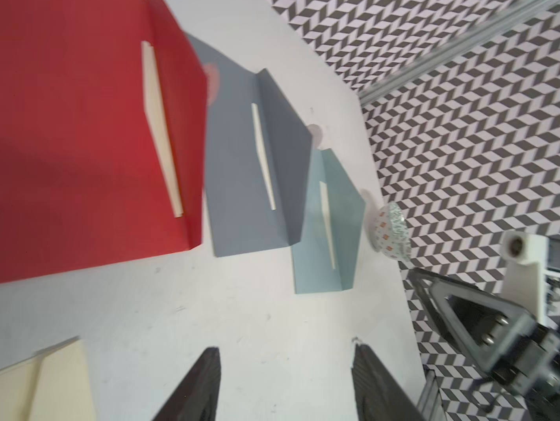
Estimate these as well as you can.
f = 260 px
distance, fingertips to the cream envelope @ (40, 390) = 13.4cm
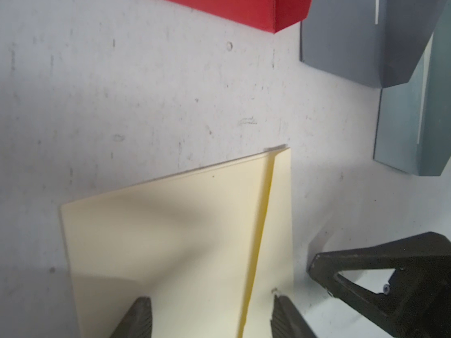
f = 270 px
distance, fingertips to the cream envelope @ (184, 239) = 2.3cm
